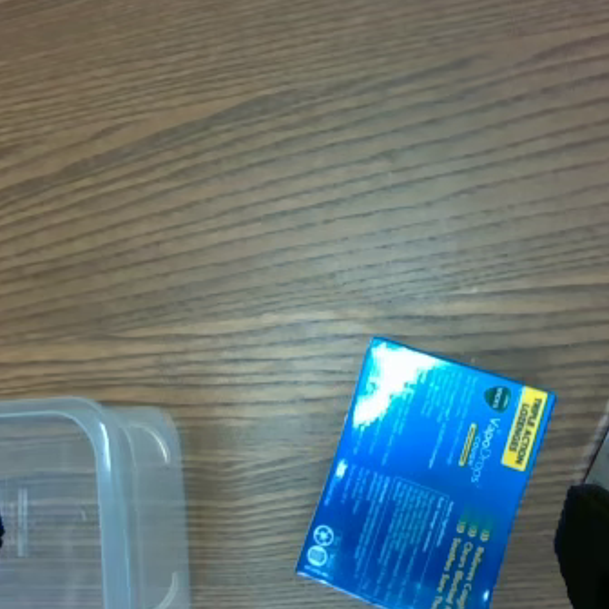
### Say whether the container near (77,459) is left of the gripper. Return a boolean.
true

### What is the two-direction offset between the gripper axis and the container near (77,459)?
left: 0.106 m; down: 0.139 m

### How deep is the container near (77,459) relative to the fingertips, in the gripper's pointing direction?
0.182 m

